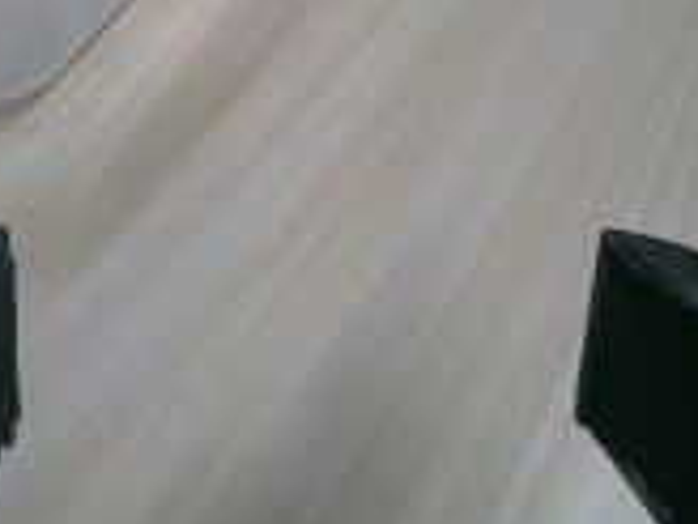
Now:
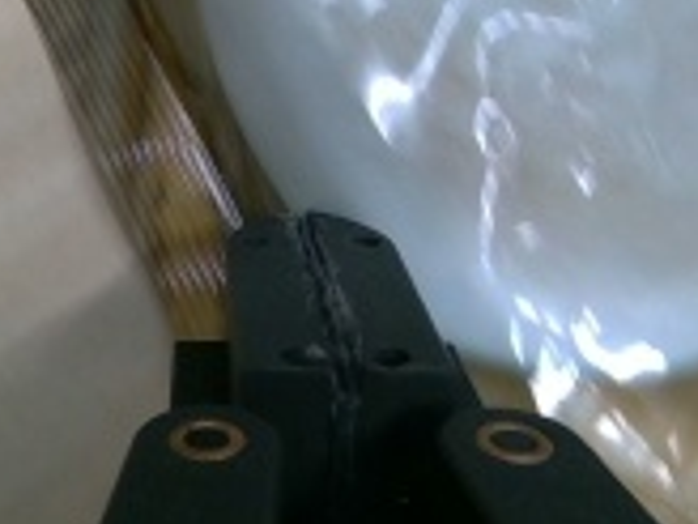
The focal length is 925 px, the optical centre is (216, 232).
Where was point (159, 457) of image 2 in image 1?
on the gripper
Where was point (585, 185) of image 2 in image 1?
out of view
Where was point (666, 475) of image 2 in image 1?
out of view
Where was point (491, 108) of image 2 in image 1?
out of view
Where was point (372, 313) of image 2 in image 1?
on the gripper
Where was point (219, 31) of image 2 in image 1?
out of view
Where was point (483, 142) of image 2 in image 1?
out of view
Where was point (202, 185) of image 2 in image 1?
out of view
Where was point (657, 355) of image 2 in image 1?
out of view
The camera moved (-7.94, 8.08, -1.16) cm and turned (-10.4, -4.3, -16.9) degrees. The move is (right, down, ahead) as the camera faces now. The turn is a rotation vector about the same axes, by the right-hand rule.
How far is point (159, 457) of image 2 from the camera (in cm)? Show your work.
In image 1: it moves with the camera, so can't triangulate
Depth by eye ≈ 7.0 cm
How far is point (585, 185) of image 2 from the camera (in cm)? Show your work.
In image 1: out of view, so can't triangulate
Depth by eye ≈ 13.0 cm
